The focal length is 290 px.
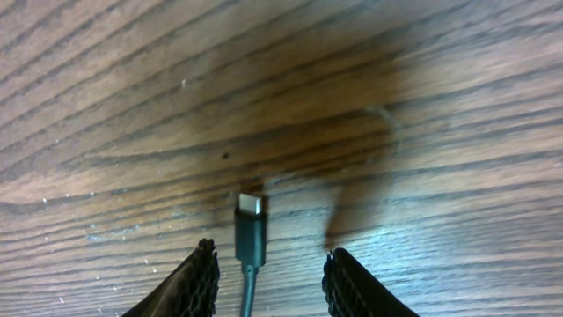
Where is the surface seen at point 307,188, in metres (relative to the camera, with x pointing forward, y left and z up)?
(0.097, -0.010, -0.011)

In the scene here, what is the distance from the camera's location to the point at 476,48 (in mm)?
74

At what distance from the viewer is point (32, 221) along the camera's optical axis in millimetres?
123

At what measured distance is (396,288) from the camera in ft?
0.348

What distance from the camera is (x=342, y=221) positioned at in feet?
0.325

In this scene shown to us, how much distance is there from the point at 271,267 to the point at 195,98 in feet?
0.227

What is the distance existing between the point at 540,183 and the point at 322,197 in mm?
65

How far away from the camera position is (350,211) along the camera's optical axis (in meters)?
0.097

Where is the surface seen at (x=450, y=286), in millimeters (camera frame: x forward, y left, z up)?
(102, -62, -47)

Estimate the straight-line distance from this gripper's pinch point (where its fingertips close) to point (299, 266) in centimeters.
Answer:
1.8

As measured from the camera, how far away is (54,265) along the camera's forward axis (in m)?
0.131

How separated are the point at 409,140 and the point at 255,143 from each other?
1.87 inches

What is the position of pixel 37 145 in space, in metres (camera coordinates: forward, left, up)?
(0.108, 0.092, 0.004)

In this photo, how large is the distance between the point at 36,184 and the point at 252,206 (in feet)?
0.300

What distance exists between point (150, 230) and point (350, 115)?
89mm

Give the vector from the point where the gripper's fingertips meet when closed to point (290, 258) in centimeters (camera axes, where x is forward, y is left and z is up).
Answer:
(1.4, -0.5, -0.4)

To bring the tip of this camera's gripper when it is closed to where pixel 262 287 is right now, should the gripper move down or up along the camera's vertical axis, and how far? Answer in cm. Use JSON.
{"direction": "down", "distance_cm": 1.8}

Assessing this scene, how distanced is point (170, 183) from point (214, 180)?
1.7cm

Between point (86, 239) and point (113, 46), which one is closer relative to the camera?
point (113, 46)

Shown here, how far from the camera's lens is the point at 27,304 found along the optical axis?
14.5 cm

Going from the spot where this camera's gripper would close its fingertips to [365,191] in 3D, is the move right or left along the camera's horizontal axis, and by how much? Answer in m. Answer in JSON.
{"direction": "right", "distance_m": 0.029}

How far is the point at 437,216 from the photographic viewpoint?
0.093 metres

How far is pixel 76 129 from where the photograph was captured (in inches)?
4.03

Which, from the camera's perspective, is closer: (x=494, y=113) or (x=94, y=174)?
(x=494, y=113)
